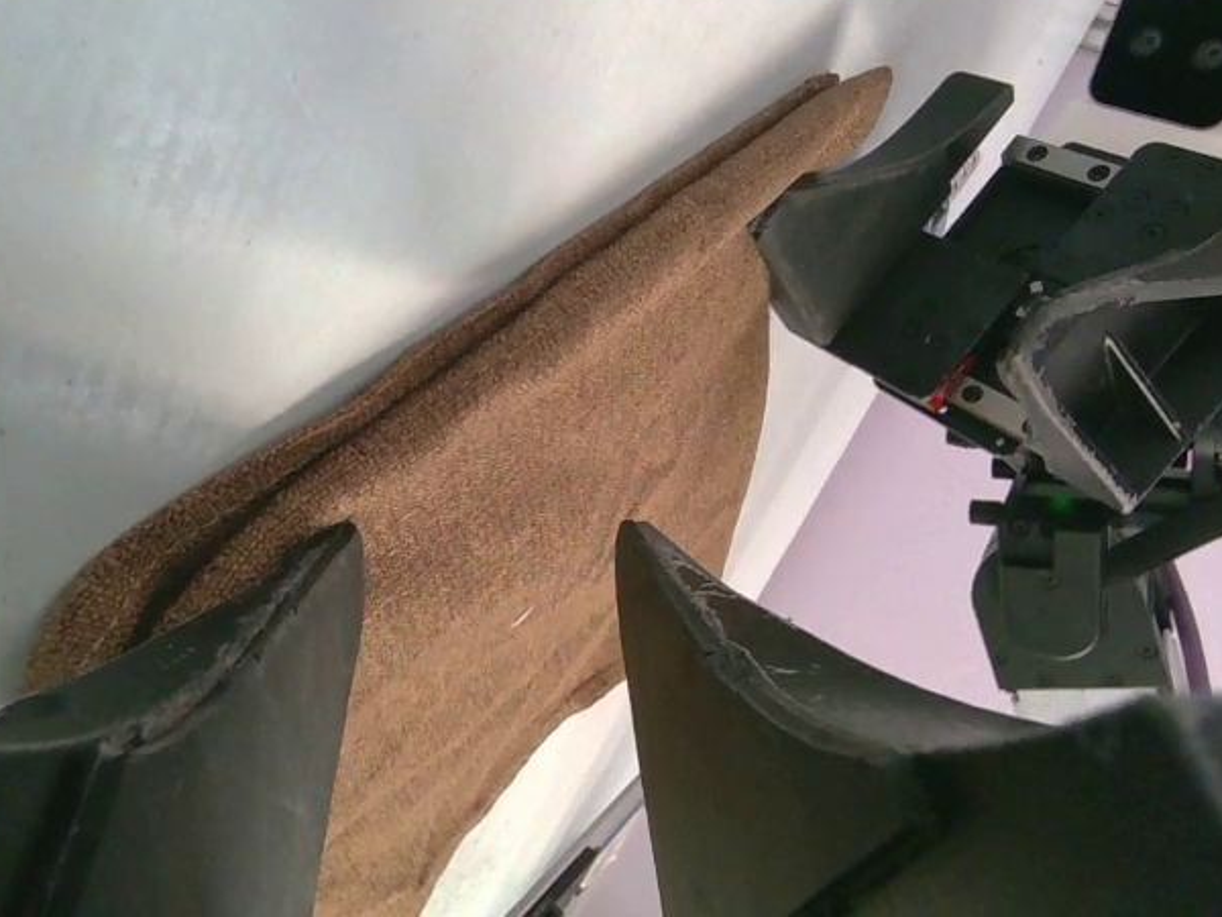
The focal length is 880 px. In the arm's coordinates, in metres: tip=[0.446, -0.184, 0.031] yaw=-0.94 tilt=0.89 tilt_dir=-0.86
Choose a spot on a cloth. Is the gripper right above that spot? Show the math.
Cloth: pixel (559, 422)
Where the gripper would land: (411, 494)
Gap right in the picture ≈ 0.048 m
Gap up in the picture ≈ -0.020 m, after correcting for the viewing angle (in raw pixels, the point is above the landing spot)
Picture right, in the arm's axes = (cos(yaw), sin(yaw)) = (cos(-0.94), sin(-0.94)) = (0.590, -0.808)
Picture up, in the arm's axes = (-sin(yaw), cos(yaw)) = (0.808, 0.590)
Move = gap right · picture right + gap up · picture up = 0.048 · (0.590, -0.808) + (-0.020) · (0.808, 0.590) = (0.012, -0.051) m
Target = tip + move = (0.446, -0.184) + (0.012, -0.051) = (0.458, -0.235) m
Distance to move = √(0.012² + (-0.051)²) = 0.052 m
Lined up (within 0.02 m)? 0.052 ≥ 0.02, so no
